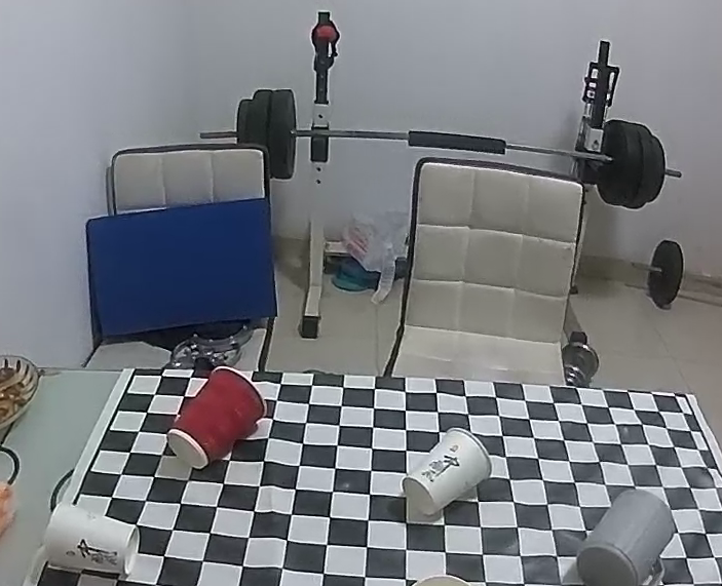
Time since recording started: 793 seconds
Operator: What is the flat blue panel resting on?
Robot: On a white padded chair
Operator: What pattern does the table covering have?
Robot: It has a black and white checkered pattern.
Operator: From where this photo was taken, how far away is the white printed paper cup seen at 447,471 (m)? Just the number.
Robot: 0.67
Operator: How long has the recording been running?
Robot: The recording has been running for 793 seconds.
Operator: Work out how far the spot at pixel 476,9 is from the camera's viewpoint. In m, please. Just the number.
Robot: 2.19
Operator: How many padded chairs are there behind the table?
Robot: There are two padded chairs behind the table.
